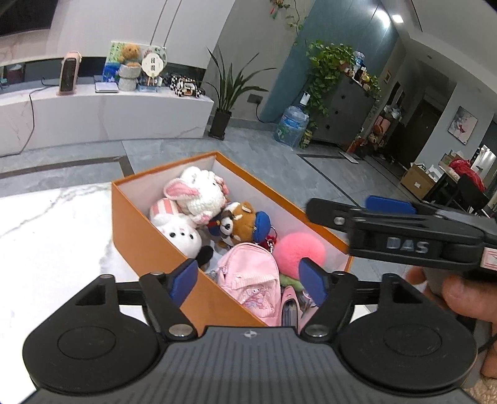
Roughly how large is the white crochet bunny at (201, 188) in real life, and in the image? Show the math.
Real span ≈ 7.6 cm
Edges: (181, 210), (215, 174)
Span in pixels = √((215 - 181)² + (210 - 174)²) = 50 px
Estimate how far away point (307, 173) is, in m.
1.942
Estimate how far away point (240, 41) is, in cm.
150.8
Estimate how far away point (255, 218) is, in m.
0.347
